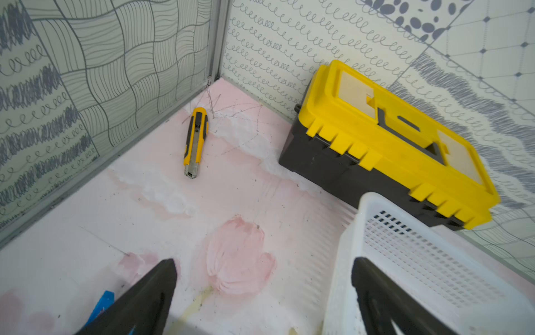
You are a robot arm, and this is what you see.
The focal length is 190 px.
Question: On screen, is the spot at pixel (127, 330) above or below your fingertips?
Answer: Below.

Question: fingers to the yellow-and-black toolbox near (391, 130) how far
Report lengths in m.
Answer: Approximately 0.295 metres.

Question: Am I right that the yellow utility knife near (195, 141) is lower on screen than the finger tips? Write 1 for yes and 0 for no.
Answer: 0.

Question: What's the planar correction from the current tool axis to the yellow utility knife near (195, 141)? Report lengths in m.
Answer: Left by 0.135 metres, then down by 0.041 metres.

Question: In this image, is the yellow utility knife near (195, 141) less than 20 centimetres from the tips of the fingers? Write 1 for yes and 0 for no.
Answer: 0

